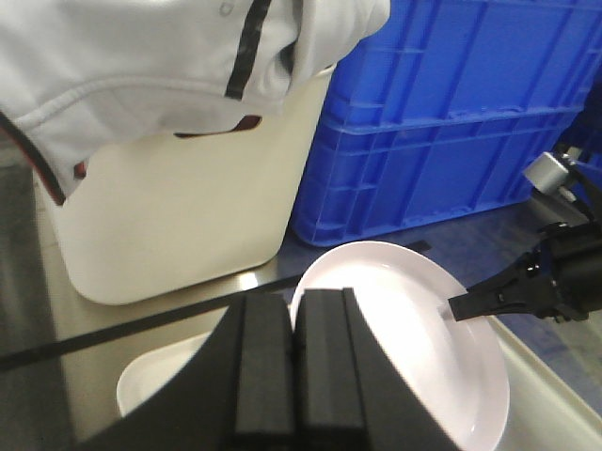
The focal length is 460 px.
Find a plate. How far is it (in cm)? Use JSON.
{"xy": [450, 361], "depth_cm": 38.8}
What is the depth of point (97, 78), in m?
0.222
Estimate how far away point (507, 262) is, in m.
0.609
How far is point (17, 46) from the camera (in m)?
0.207
